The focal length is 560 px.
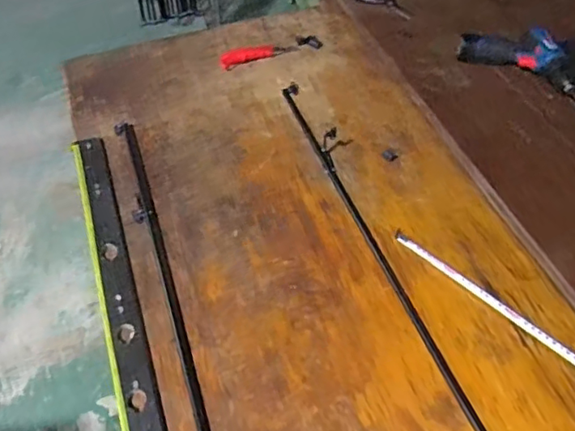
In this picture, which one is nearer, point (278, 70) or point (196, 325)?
point (196, 325)

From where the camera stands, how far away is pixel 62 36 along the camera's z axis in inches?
96.12

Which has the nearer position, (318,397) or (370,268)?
(318,397)

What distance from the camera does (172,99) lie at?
3.595 ft

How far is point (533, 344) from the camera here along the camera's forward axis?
0.79 meters

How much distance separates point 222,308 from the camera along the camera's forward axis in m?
0.81

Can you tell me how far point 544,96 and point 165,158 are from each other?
2.353 ft

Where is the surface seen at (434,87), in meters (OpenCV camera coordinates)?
(0.292, -0.256, 1.166)

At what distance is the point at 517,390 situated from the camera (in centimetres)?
75.6

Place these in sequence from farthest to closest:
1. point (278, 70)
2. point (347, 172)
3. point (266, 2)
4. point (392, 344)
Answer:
point (266, 2) → point (278, 70) → point (347, 172) → point (392, 344)

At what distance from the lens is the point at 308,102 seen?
1109 millimetres

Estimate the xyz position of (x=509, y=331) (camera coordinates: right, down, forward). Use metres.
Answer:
(0.305, 0.161, 0.806)

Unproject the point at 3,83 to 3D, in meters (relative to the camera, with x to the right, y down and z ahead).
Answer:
(-1.219, -0.570, 2.285)

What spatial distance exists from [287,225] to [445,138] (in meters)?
0.35

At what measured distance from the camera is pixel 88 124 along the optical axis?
1053mm

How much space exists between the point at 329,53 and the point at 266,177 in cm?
38.0

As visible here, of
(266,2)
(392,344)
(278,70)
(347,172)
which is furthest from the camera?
(266,2)

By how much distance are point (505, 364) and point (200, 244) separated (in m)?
0.47

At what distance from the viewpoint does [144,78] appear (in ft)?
3.75

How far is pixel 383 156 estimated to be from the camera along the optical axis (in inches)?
39.60

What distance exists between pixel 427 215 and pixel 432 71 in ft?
1.35

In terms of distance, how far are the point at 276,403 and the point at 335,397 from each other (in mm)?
78
